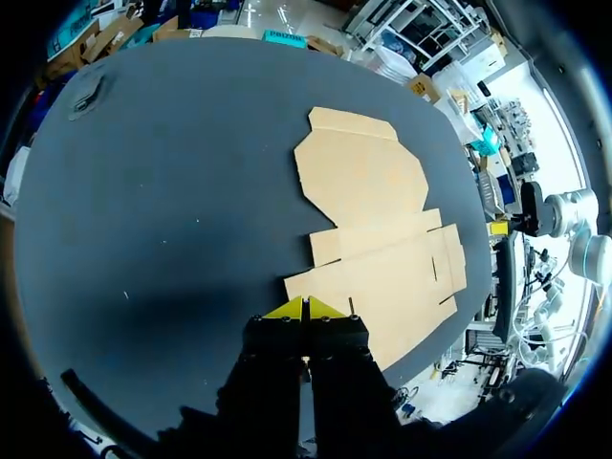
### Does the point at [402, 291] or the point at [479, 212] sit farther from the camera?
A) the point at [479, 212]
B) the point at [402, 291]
A

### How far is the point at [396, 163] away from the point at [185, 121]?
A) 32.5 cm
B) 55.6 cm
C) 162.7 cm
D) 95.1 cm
A

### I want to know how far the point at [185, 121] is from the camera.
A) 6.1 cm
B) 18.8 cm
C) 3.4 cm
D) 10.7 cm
B

